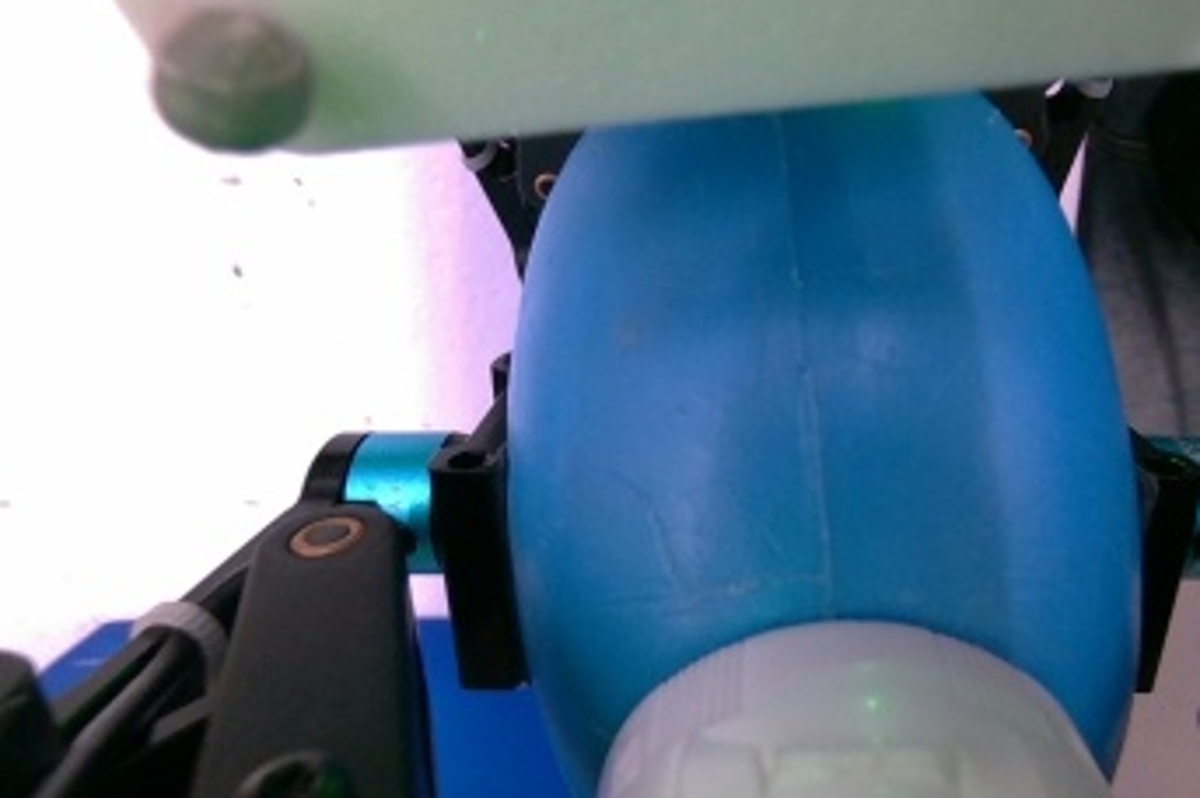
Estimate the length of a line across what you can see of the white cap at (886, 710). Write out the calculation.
True span ≈ 3.1 cm
Endpoints: (638, 710), (1058, 710)
Span in the image = 1058 − 638 = 420 px
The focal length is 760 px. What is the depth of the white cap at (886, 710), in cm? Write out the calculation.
Depth = focal length × true span ÷ span in the image = 760 × 3.1 ÷ 420 = 5.6 cm
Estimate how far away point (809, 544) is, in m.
0.063
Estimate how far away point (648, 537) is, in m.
0.064
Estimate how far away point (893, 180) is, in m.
0.069
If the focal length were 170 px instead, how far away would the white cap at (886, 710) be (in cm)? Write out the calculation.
Depth = focal length × true span ÷ span in the image = 170 × 3.1 ÷ 420 = 1.3 cm
